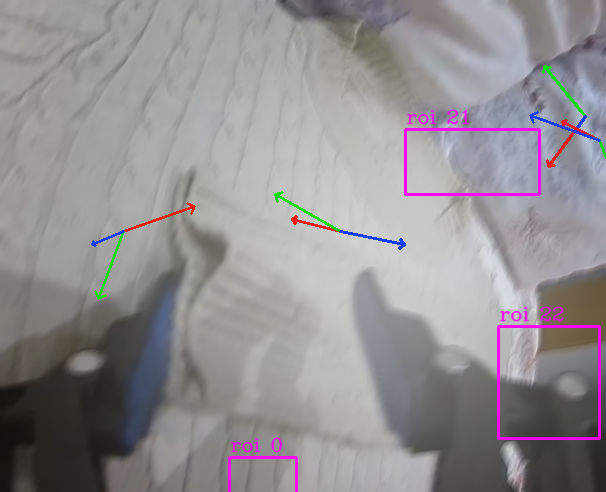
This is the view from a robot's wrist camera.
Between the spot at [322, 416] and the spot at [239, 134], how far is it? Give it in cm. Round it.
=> 12cm
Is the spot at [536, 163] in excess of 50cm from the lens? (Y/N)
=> N
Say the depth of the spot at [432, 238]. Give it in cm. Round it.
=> 30cm
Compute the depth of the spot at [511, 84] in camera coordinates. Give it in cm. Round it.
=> 27cm
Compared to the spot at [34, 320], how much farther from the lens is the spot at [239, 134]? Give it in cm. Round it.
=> 7cm
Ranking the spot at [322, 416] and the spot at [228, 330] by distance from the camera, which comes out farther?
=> The spot at [322, 416]
